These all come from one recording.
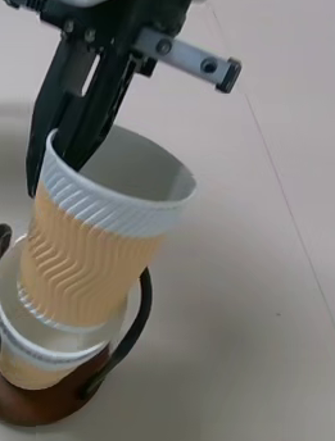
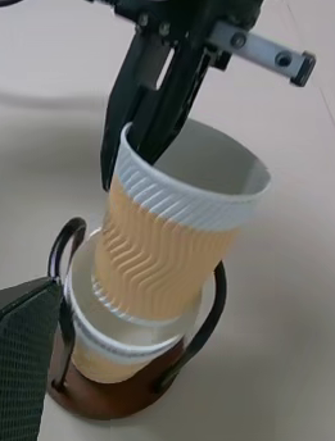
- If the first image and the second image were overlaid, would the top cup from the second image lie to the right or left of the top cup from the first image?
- Right.
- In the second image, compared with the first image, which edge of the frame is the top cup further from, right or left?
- Left.
